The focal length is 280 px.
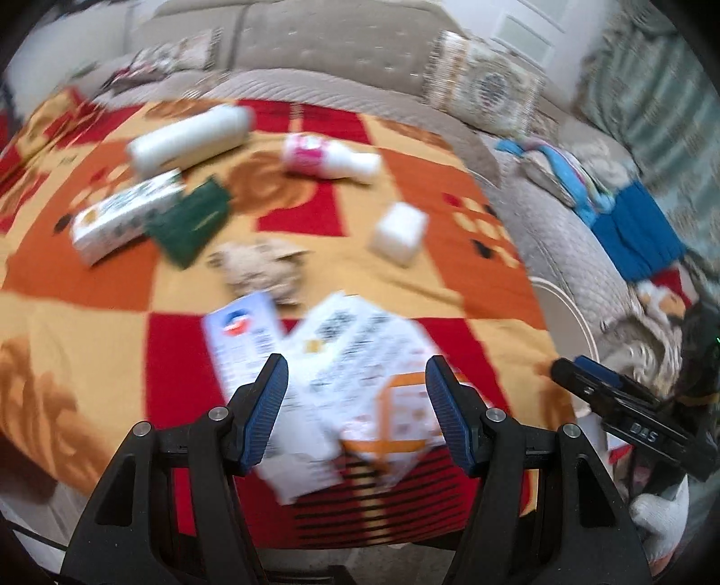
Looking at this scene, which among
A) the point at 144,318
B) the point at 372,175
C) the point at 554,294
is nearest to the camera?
the point at 144,318

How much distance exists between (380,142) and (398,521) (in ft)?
1.65

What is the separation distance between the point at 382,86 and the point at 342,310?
5.101 feet

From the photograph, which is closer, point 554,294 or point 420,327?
point 420,327

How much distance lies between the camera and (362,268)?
0.24 metres

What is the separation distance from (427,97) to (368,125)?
1.10m

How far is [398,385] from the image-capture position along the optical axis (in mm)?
157

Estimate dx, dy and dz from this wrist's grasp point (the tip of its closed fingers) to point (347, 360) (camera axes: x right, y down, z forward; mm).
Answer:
(-6, 7, 42)

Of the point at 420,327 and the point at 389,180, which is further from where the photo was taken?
the point at 389,180

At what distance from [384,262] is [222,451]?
0.22 m

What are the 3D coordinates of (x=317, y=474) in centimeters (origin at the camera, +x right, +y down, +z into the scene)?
(-2.0, 9.2, 11.9)

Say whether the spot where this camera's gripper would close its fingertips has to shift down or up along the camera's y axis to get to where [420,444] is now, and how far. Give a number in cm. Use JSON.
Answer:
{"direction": "down", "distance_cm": 4.8}

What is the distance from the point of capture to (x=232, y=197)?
0.855ft

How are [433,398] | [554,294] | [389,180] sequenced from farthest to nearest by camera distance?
[554,294] → [389,180] → [433,398]

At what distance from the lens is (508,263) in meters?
0.31

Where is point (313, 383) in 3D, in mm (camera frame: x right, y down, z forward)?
(-26, 56, 165)

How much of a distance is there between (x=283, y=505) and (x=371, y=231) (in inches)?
9.84

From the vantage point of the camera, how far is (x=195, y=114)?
14.85 inches

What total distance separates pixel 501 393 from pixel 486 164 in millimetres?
1181

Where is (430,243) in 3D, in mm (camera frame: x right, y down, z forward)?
(81, -55, 291)

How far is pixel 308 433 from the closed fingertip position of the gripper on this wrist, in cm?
4.6

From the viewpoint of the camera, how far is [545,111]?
4.175 feet

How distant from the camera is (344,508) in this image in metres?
0.13

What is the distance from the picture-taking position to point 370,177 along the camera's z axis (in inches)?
12.10

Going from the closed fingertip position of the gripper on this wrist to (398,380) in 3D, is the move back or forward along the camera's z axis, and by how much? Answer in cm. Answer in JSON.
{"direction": "forward", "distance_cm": 2.8}

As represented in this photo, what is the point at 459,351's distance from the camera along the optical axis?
21.8 centimetres
